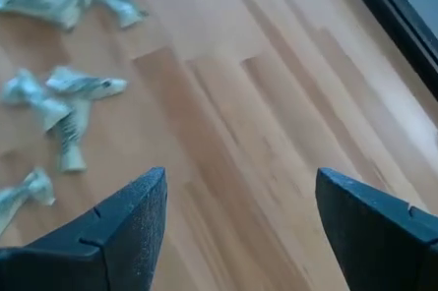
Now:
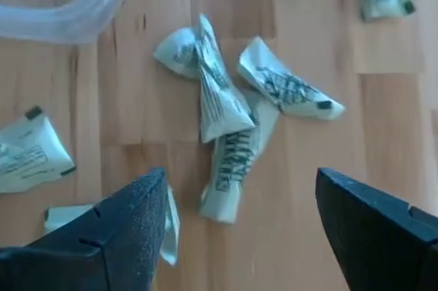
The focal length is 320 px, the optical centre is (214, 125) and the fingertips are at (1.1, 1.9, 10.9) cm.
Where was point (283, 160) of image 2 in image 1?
[102, 126]
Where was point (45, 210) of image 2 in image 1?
out of view
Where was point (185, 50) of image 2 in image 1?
[12, 90]
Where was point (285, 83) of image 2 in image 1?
[84, 82]
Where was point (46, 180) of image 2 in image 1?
out of view
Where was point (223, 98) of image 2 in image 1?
[45, 104]
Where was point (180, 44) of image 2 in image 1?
[9, 88]
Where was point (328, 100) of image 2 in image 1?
[108, 80]
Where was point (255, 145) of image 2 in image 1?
[77, 122]
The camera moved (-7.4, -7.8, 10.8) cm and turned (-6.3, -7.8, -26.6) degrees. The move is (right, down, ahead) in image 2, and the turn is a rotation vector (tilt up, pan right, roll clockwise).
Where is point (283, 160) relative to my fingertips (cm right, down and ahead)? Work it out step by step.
In image 1: (102, 126)
Lens distortion: small
With the camera's turn undone = (102, 126) rotated by (6.3, 7.8, 26.6) degrees = (165, 53)
Parallax in x = 165 - 283 = -118 px
Pixels from centre = 165 - 214 = -49 px
Depth = (focal length × move right - pixels from centre × move ahead) / parallax = (320 × (-7.4) - (-49) × 10.8) / (-118) = (-2368 - (-529.2)) / (-118) = -1838.8 / (-118) = 15.6 cm
Right of the camera = (x - centre x) × depth / focal length = (283 - 214) × 15.6 / 320 = 3.4 cm
Down from the camera = (y - centre y) × depth / focal length = (160 - 125) × 15.6 / 320 = 1.7 cm
From the fingertips = (right, down, depth) - fingertips = (3.4, 1.7, 15.6) - (1.1, 1.9, 10.9) = (2.3, -0.2, 4.7) cm
Between the fingers? no
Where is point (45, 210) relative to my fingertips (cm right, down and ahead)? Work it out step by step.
In image 1: out of view, so can't triangulate
Estimated depth ≈ 13.4 cm
Right of the camera = (x - centre x) × depth / focal length = (45 - 214) × 13.4 / 320 = -7.1 cm
Down from the camera = (y - centre y) × depth / focal length = (210 - 125) × 13.4 / 320 = 3.6 cm
From the fingertips = (right, down, depth) - fingertips = (-7.1, 3.6, 13.4) - (1.1, 1.9, 10.9) = (-8.2, 1.7, 2.5) cm
Between the fingers? no
